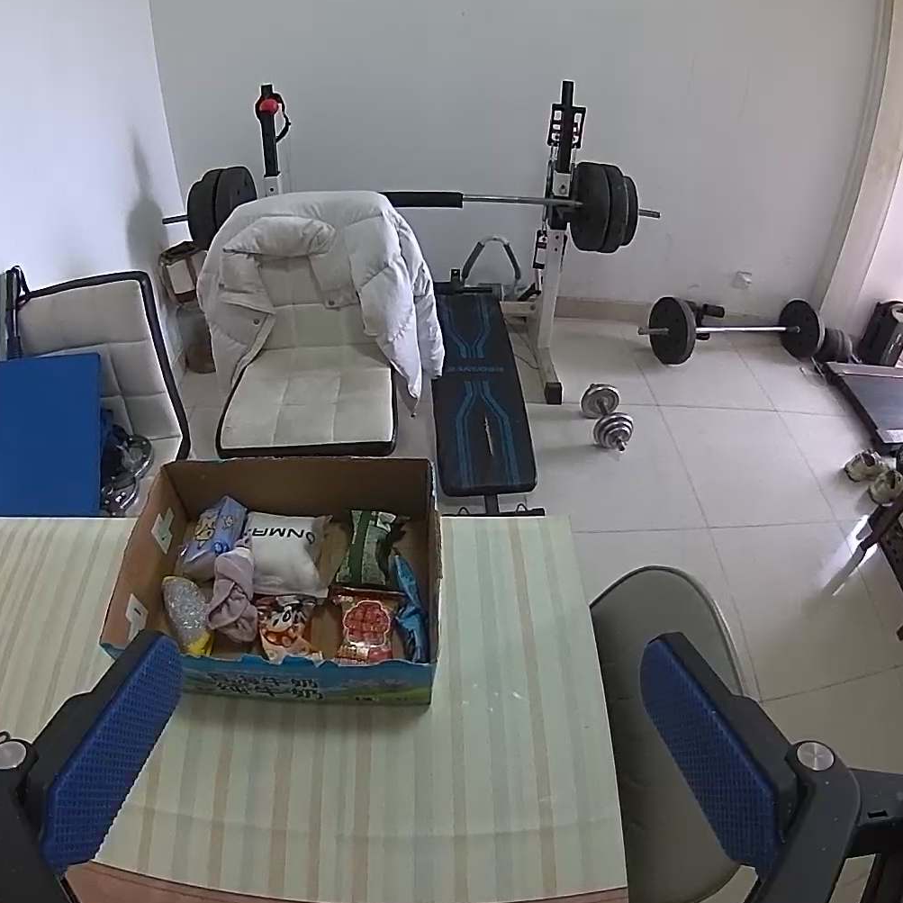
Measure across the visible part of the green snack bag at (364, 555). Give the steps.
True span ≈ 8.7 cm
Opposite edges: (363, 586), (366, 512)
Span in pixels = sqrt((366 - 363)^2 + (586 - 512)^2) = 74 px
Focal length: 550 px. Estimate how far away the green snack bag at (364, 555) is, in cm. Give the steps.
Depth = focal length * true span / span in pixels = 550 * 8.7 / 74 = 64.7 cm
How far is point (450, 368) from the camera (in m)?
1.781
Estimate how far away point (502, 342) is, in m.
1.859
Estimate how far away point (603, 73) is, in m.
1.497
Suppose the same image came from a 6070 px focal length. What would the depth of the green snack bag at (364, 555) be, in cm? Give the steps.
Depth = focal length * true span / span in pixels = 6070 * 8.7 / 74 = 713.6 cm
